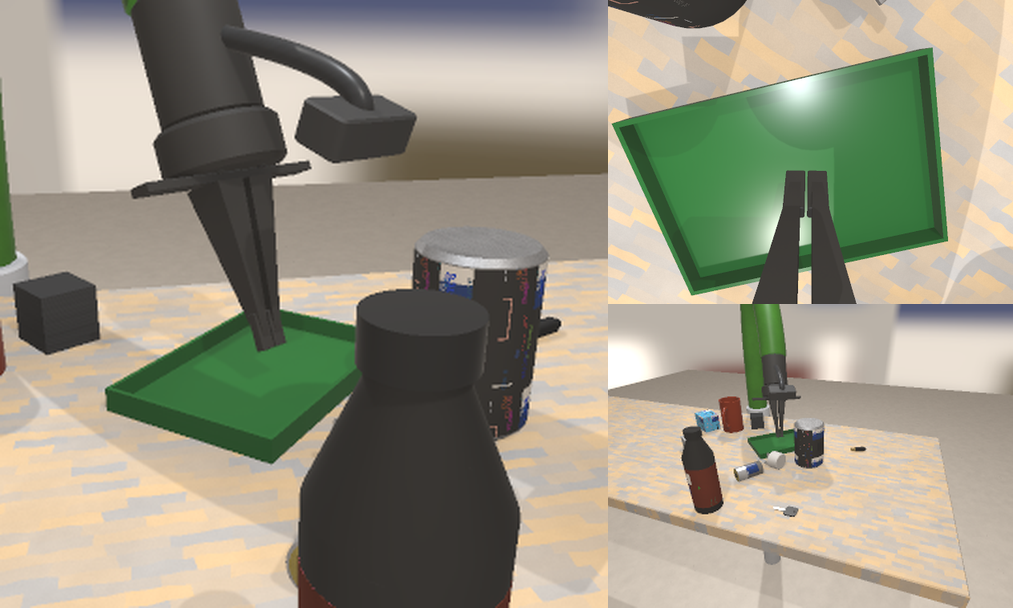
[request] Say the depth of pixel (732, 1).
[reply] 12.2 centimeters
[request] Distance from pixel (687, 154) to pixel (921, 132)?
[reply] 14.0 centimeters
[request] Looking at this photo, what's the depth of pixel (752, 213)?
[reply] 17.6 centimeters
